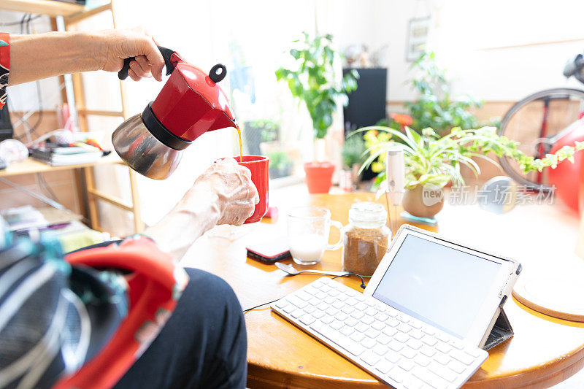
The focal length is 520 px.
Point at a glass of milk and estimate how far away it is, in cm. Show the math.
Position in the image: (310, 233)
Edge pixels: (306, 264), (313, 206)
Apparent size = √((313 - 306)² + (264 - 206)²) = 58 px
Physical size ≈ 9.2 cm
Depth = focal length · physical size / apparent size = 520 · 9.2 / 58 = 82.5 cm
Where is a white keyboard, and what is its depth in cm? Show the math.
Position in the image: (380, 337)
Edge pixels: (282, 298), (471, 375)
Apparent size = √((471 - 282)² + (375 - 298)²) = 204 px
Physical size ≈ 23.8 cm
Depth = focal length · physical size / apparent size = 520 · 23.8 / 204 = 60.7 cm
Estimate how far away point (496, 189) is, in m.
1.037
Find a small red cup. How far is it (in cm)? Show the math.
Position in the image: (259, 182)
Edge pixels: (255, 155), (260, 219)
Apparent size = √((260 - 255)² + (219 - 155)²) = 64 px
Physical size ≈ 8.8 cm
Depth = focal length · physical size / apparent size = 520 · 8.8 / 64 = 71.5 cm
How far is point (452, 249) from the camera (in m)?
0.665
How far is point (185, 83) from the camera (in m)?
0.681
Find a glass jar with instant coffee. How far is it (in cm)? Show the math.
Position in the image: (365, 238)
Edge pixels: (358, 274), (371, 202)
Apparent size = √((371 - 358)² + (274 - 202)²) = 73 px
Physical size ≈ 10.8 cm
Depth = focal length · physical size / apparent size = 520 · 10.8 / 73 = 76.9 cm
